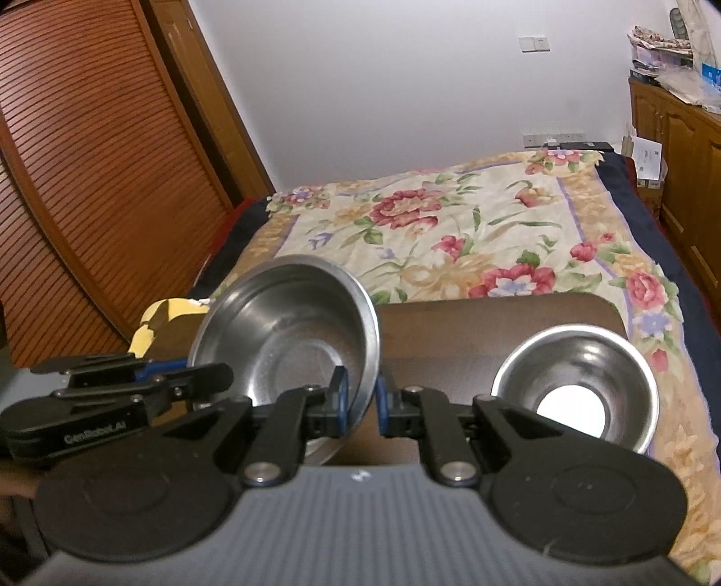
Prompt: Estimate how far from the lens the big bowl @ (289, 329) is.
Response: The big bowl @ (289, 329) sits about 197 millimeters away.

Prompt: The small steel bowl @ (577, 392) is how far from the camera?
Response: It's roughly 225 millimeters from the lens.

Prompt: Measure the big bowl @ (289, 329) to the dark wooden table @ (473, 329), straight line.
Response: It's about 193 millimeters.

Prompt: Distance between the small steel bowl @ (577, 392) and point (237, 35) please
Response: Close to 2410 millimeters.

Prompt: How far is point (293, 168) away from point (160, 71)?
Response: It's about 1379 millimeters.

Prompt: For this image, determine the depth of point (160, 71).
Response: Around 866 millimeters.

